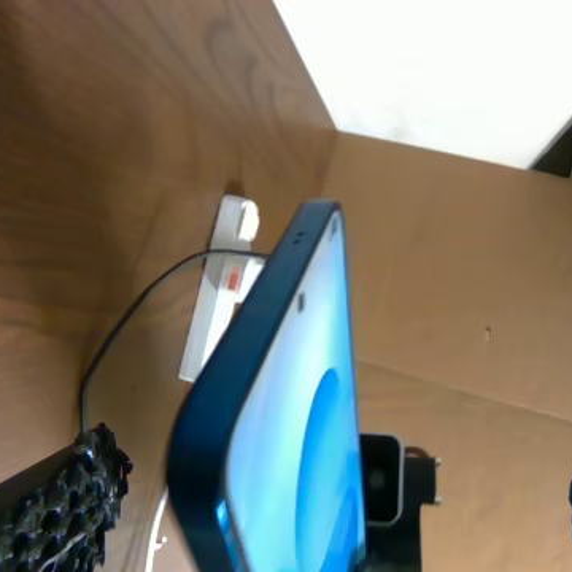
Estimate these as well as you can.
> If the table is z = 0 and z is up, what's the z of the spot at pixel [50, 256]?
around 0.0 inches
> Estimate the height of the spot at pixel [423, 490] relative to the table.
around 10.0 inches
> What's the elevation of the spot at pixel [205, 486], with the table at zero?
around 8.2 inches
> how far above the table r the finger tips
around 8.7 inches
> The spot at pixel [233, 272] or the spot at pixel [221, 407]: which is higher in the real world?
the spot at pixel [221, 407]
